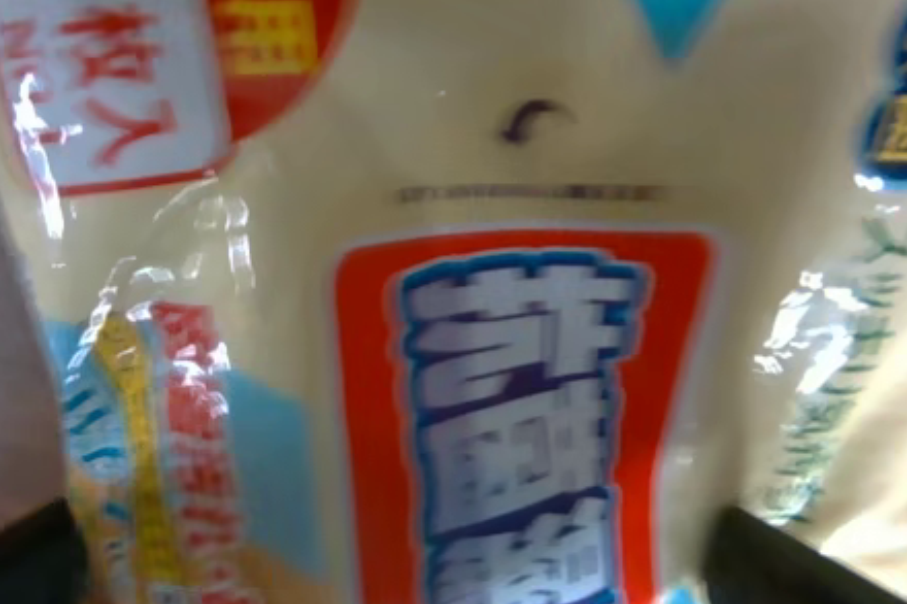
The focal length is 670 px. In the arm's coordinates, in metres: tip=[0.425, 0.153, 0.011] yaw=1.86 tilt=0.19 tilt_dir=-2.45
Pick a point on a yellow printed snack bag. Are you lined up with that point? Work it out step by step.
Yellow printed snack bag: pixel (635, 159)
Where the gripper would land: (392, 539)
Offset right in the picture ≈ 0.031 m
Offset up in the picture ≈ 0.052 m
Picture right, in the arm's axes = (cos(yaw), sin(yaw)) = (cos(1.86), sin(1.86)) = (-0.285, 0.958)
Picture up, in the arm's axes = (-sin(yaw), cos(yaw)) = (-0.958, -0.285)
Move = offset right × picture right + offset up × picture up = 0.031 × (-0.285, 0.958) + 0.052 × (-0.958, -0.285) = (-0.059, 0.015) m
Goal = tip + move = (0.425, 0.153) + (-0.059, 0.015) = (0.366, 0.168) m
Distance to move = √((-0.059)² + 0.015²) = 0.061 m
Lined up (within 0.02 m)? 0.061 ≥ 0.02, so no
